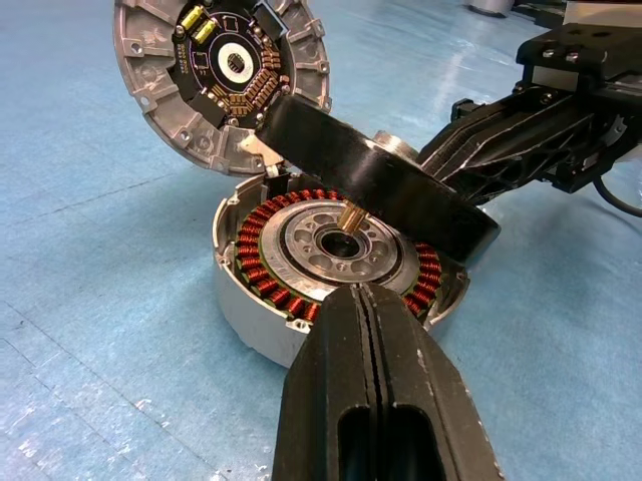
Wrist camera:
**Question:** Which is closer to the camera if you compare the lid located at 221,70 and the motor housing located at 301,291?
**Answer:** the motor housing

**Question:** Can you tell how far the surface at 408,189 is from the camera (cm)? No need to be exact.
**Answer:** roughly 11 cm

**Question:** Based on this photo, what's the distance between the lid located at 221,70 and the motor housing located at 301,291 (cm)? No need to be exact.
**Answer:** roughly 9 cm

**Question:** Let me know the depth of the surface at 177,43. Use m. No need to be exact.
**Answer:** roughly 0.14 m

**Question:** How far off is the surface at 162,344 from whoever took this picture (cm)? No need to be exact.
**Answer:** roughly 13 cm

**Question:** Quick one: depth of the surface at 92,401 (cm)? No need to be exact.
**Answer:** roughly 12 cm

